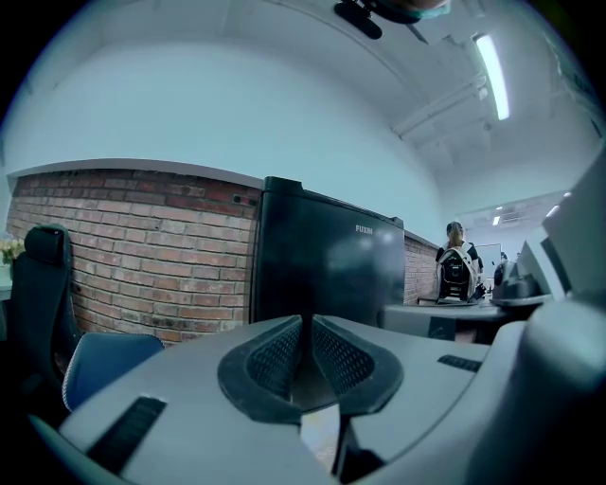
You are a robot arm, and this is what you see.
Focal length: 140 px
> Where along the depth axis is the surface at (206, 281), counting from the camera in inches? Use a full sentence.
The surface at (206, 281) is at a depth of 21.0 in.
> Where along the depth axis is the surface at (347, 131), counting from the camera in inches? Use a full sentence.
The surface at (347, 131) is at a depth of 34.6 in.
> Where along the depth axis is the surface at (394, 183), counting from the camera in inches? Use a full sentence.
The surface at (394, 183) is at a depth of 43.5 in.
